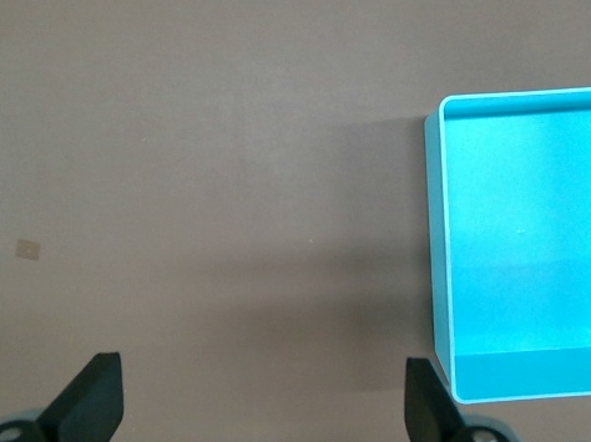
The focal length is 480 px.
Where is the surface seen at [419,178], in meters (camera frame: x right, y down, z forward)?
(0.151, -0.052, 0.584)

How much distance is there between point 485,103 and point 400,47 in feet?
0.421

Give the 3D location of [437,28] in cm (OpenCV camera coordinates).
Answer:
(17.0, -23.2, 56.4)

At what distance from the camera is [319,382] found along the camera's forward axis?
61.6 centimetres

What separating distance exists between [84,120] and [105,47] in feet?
0.302

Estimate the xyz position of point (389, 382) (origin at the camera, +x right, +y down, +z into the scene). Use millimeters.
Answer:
(118, 202, 613)

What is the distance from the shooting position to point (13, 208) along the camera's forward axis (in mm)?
602

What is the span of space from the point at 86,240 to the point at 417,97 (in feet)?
1.455

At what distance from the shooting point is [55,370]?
624 mm

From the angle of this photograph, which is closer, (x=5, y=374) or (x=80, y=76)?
(x=80, y=76)

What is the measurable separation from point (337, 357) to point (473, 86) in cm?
37.3

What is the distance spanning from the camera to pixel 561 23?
55.9 centimetres

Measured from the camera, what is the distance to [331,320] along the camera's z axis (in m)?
0.607

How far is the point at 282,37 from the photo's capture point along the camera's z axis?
1.870 ft

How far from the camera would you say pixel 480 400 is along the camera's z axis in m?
0.509

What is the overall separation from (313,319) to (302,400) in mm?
105

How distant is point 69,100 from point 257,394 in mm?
434

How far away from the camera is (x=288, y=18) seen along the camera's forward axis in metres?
0.567

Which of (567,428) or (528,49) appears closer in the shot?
(528,49)

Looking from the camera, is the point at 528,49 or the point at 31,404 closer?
the point at 528,49

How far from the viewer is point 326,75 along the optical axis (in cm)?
57.4
